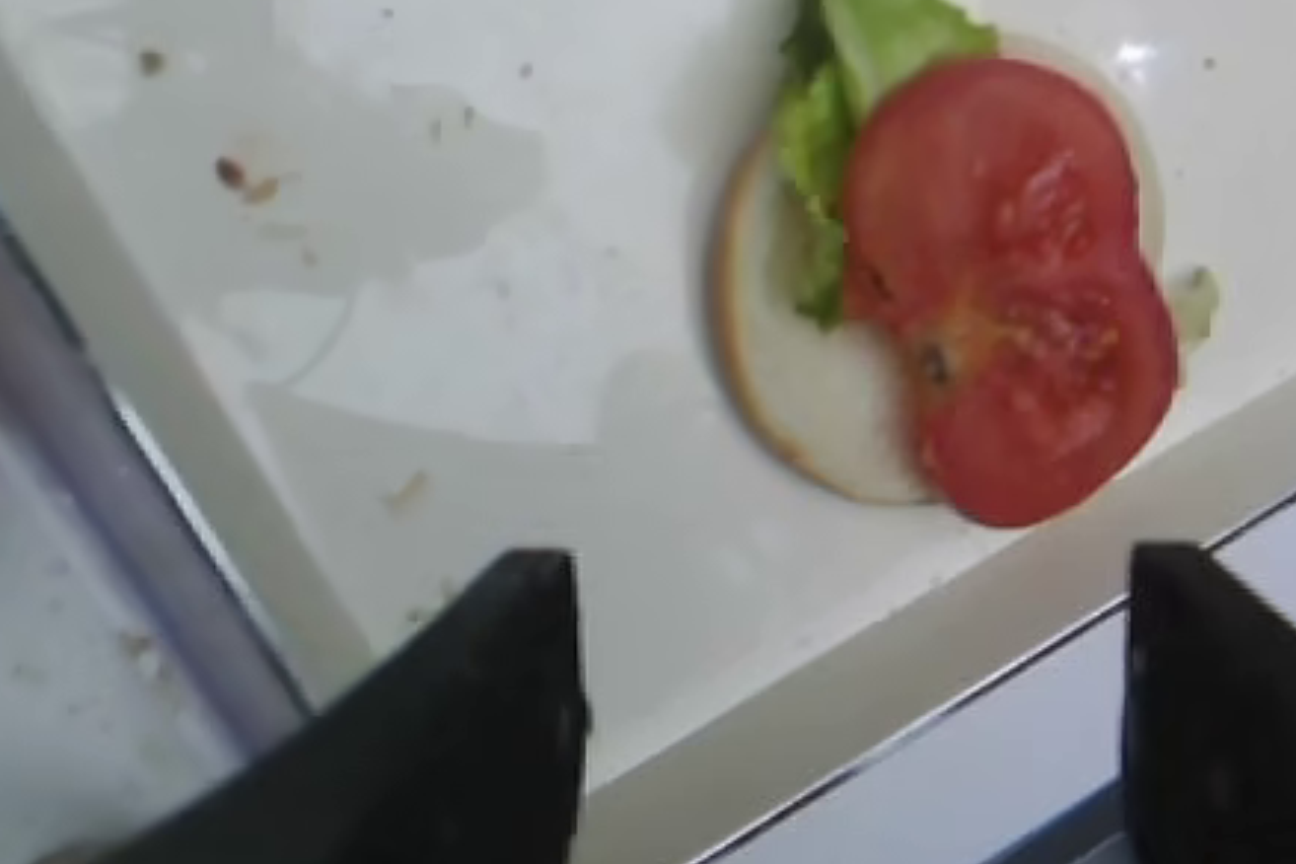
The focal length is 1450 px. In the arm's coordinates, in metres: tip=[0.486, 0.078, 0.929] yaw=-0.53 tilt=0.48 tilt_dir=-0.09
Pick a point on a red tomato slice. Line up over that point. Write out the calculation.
Red tomato slice: pixel (992, 193)
Where the gripper would land: (487, 344)
Error right in the image: about 0.080 m
Error up in the image: about 0.025 m
Image right, in the arm's axes = (cos(yaw), sin(yaw)) = (cos(-0.53), sin(-0.53)) = (0.863, -0.506)
Image up, in the arm's axes = (-sin(yaw), cos(yaw)) = (0.506, 0.863)
Move = error right * image right + error up * image up = 0.080 * (0.863, -0.506) + 0.025 * (0.506, 0.863) = (0.082, -0.019) m
Target = tip + move = (0.486, 0.078) + (0.082, -0.019) = (0.568, 0.059) m
Length of the move = sqrt(0.082^2 + (-0.019)^2) = 0.084 m
Already lined up (within 0.02 m)? 0.084 >= 0.02, so no
